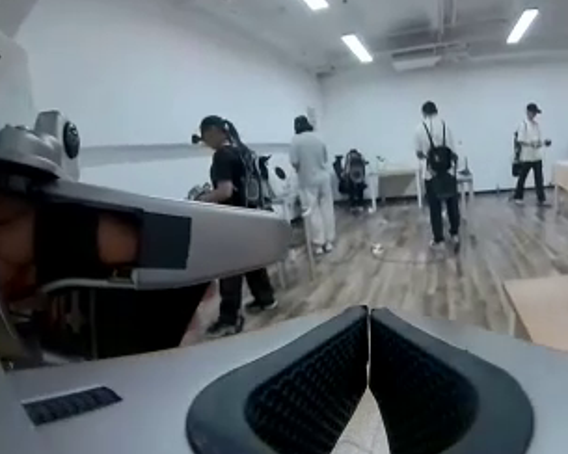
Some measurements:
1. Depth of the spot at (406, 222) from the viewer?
412.5 centimeters
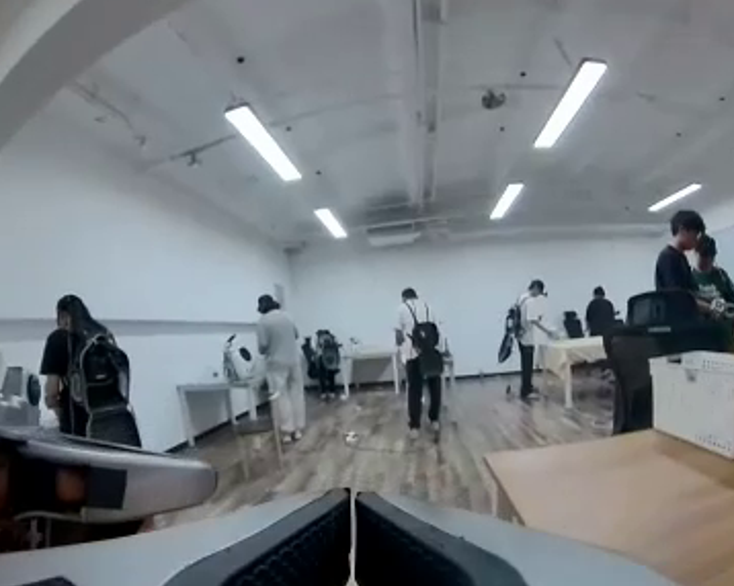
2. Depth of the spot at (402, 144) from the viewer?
393.2 centimeters
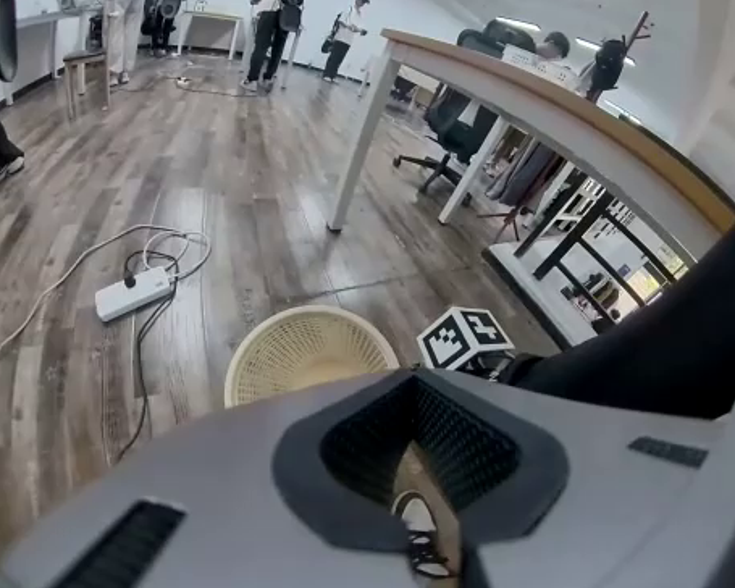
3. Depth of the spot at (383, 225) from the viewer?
116.8 centimeters
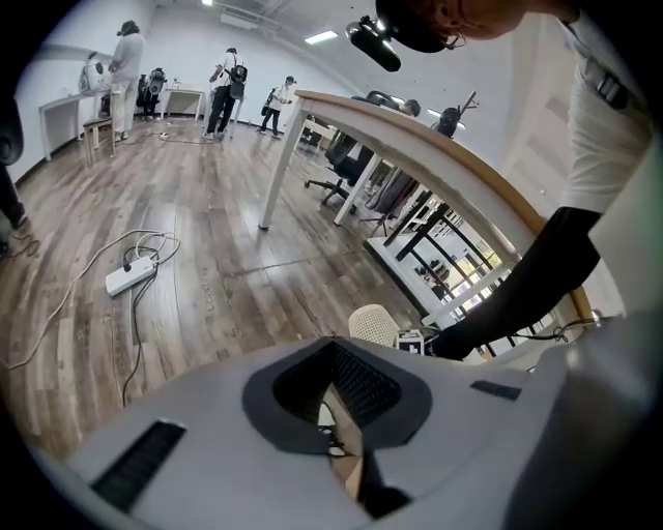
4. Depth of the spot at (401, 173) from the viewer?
128.8 centimeters
